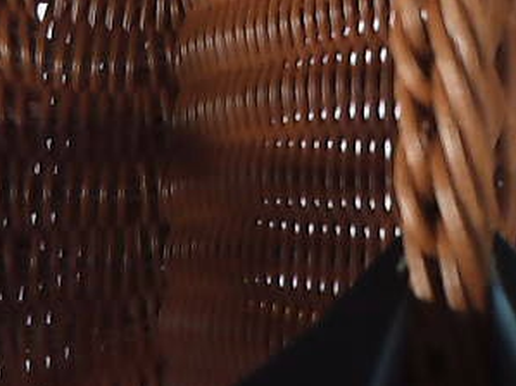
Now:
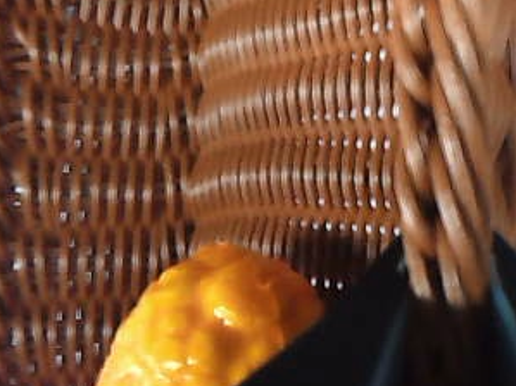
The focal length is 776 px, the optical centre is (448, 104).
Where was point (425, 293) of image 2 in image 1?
moved
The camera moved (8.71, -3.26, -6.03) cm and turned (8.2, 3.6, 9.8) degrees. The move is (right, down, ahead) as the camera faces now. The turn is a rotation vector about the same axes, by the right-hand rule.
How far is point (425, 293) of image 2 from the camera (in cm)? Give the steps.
Same point in image 1: it moved, so can't triangulate
Depth: about 10.9 cm
